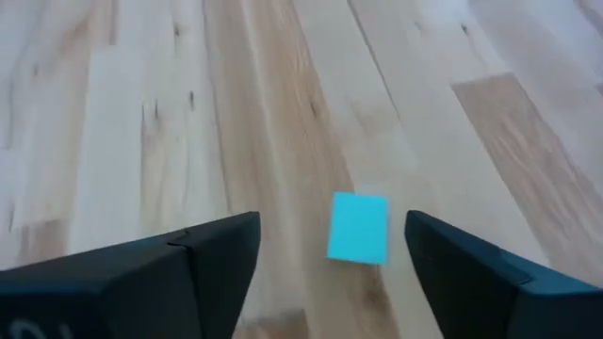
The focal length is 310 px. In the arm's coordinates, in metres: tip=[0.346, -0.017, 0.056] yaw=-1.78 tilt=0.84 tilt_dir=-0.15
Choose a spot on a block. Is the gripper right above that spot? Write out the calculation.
Block: at (358, 228)
Where the gripper would land: (332, 256)
Error right in the image ≈ 0.014 m
Error up in the image ≈ 0.014 m
Image right, in the arm's axes = (cos(yaw), sin(yaw)) = (cos(-1.78), sin(-1.78)) = (-0.208, -0.978)
Image up, in the arm's axes = (-sin(yaw), cos(yaw)) = (0.978, -0.208)
Move = error right × image right + error up × image up = 0.014 × (-0.208, -0.978) + 0.014 × (0.978, -0.208) = (0.011, -0.017) m
Target = tip + move = (0.346, -0.017) + (0.011, -0.017) = (0.357, -0.034) m
Distance to move = √(0.011² + (-0.017)²) = 0.02025 m
Lined up (within 0.02 m)? 0.02025 ≥ 0.02, so no
